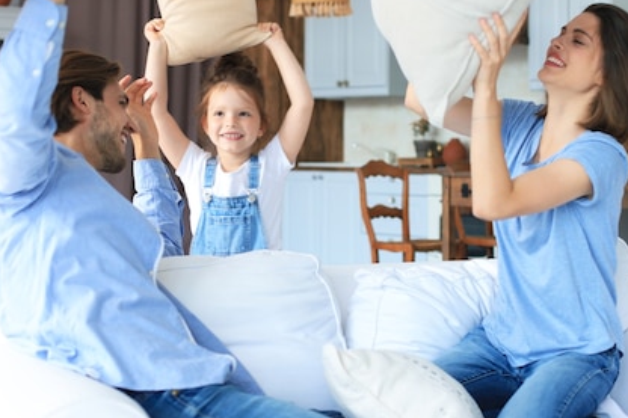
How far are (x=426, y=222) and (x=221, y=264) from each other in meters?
5.08

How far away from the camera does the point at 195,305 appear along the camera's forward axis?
2.61 metres

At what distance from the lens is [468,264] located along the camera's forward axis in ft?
10.2

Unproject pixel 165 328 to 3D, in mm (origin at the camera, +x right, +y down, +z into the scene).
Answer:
(-255, 204, 2147)

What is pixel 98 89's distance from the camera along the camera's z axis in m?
2.30

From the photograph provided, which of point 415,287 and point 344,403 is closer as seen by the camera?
point 344,403

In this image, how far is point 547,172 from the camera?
244cm

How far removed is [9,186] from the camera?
6.63ft

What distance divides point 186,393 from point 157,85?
110 cm

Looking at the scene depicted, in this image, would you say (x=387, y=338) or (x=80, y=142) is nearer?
(x=80, y=142)

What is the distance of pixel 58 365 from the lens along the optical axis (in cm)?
214

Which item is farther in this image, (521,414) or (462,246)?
(462,246)

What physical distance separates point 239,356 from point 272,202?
76 centimetres

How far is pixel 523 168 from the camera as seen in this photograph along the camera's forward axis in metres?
2.69

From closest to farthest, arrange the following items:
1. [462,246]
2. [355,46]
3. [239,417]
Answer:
[239,417] → [462,246] → [355,46]

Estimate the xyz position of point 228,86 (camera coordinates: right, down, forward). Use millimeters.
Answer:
(-221, -317, 3252)

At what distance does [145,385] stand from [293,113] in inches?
51.5

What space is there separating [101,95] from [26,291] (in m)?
0.41

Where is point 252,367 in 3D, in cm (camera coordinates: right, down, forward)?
(-13, 33, 264)

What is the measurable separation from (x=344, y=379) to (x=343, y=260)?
19.4 feet

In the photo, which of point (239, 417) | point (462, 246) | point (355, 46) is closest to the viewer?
point (239, 417)

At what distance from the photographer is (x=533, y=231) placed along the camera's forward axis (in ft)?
8.40

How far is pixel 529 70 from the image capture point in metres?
7.80
